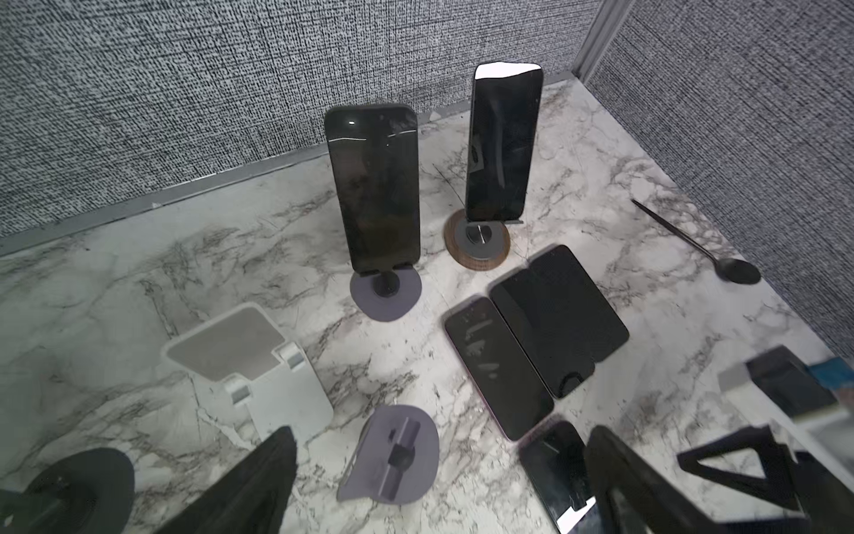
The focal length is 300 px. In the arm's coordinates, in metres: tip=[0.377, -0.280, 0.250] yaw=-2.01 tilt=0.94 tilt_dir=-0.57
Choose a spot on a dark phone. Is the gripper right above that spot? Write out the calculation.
Dark phone: pixel (517, 399)
Going straight down, the gripper lands at: (400, 437)
Gap right in the image ≈ 0.133 m
Gap up in the image ≈ 0.035 m
Image right, in the arm's axes = (cos(yaw), sin(yaw)) = (cos(-2.01), sin(-2.01)) = (-0.425, -0.905)
Image up, in the arm's axes = (-sin(yaw), cos(yaw)) = (0.905, -0.425)
Move = gap right × image right + gap up × image up = 0.133 × (-0.425, -0.905) + 0.035 × (0.905, -0.425) = (-0.025, -0.135) m
Goal = tip + move = (0.377, -0.280) + (-0.025, -0.135) = (0.352, -0.415) m
Distance to move = √((-0.025)² + (-0.135)²) = 0.137 m
Lined up (within 0.02 m)? 0.137 ≥ 0.02, so no
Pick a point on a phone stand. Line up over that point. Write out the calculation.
Phone stand: pixel (476, 241)
Going straight down, the gripper lands at: (400, 437)
Gap right in the image ≈ 0.094 m
Gap up in the image ≈ 0.219 m
Image right, in the arm's axes = (cos(yaw), sin(yaw)) = (cos(-2.01), sin(-2.01)) = (-0.425, -0.905)
Image up, in the arm's axes = (-sin(yaw), cos(yaw)) = (0.905, -0.425)
Move = gap right × image right + gap up × image up = 0.094 × (-0.425, -0.905) + 0.219 × (0.905, -0.425) = (0.158, -0.178) m
Goal = tip + move = (0.377, -0.280) + (0.158, -0.178) = (0.535, -0.458) m
Distance to move = √(0.158² + (-0.178)²) = 0.238 m
Lined up already (within 0.02 m)? 0.238 ≥ 0.02, so no
